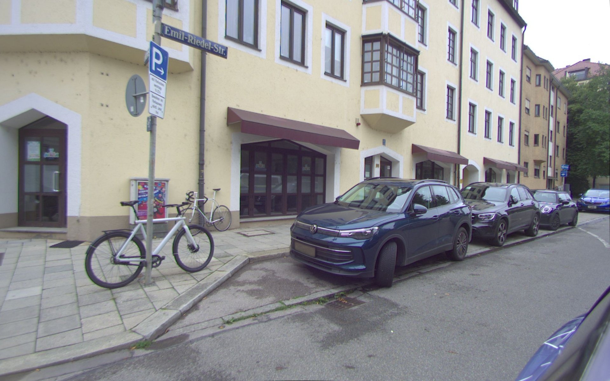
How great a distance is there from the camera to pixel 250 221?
9282 mm

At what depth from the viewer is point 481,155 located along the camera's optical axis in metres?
21.1

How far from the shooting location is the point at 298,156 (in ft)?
35.9

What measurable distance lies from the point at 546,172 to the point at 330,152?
32.6 meters

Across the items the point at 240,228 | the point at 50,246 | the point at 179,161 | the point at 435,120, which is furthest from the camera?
the point at 435,120

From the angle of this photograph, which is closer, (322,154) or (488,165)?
(322,154)

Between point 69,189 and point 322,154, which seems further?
point 322,154

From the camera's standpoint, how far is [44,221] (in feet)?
23.2

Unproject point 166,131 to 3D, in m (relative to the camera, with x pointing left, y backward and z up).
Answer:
(3.25, -7.62, 1.28)

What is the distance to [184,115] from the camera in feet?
25.8

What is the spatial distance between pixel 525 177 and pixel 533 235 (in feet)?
72.4

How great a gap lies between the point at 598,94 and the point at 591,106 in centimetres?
176

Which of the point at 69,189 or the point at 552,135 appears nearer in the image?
the point at 69,189

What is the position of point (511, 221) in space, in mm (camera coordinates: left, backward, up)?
(-5722, -8548, -900)

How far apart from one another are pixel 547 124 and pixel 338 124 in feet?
97.5

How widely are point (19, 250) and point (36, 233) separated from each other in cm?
106

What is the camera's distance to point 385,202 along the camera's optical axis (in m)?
7.08

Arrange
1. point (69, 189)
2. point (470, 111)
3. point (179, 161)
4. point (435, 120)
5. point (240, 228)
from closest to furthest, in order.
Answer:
point (69, 189), point (179, 161), point (240, 228), point (435, 120), point (470, 111)

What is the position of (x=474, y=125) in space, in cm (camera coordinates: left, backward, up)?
(-1146, -2086, 392)

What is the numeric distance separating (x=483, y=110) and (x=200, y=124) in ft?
65.8

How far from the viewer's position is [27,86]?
664 cm

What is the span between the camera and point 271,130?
867 centimetres

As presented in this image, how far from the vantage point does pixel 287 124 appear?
935 centimetres
